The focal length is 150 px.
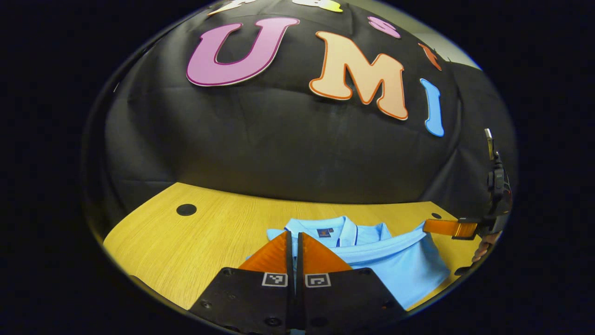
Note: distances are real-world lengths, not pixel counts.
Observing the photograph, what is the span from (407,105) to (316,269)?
518 millimetres

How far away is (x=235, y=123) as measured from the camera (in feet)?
1.05

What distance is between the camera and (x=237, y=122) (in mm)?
321

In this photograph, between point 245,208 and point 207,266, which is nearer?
point 207,266

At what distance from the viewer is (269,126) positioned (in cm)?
33.3

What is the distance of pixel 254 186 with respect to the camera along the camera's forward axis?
395mm

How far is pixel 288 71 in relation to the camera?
11.15 inches

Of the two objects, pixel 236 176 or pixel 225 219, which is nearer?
pixel 225 219

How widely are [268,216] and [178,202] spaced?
0.25m

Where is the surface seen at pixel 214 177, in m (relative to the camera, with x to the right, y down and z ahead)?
(-0.235, 0.022, 0.375)

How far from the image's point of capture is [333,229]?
30.7 centimetres

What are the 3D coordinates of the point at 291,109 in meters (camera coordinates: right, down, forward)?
(-0.014, -0.163, 0.321)

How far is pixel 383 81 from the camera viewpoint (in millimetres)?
298

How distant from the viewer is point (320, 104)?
1.055 feet

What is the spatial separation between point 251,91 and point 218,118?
4.41 inches

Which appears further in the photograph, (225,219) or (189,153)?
(189,153)

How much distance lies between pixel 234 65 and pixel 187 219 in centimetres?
43.4
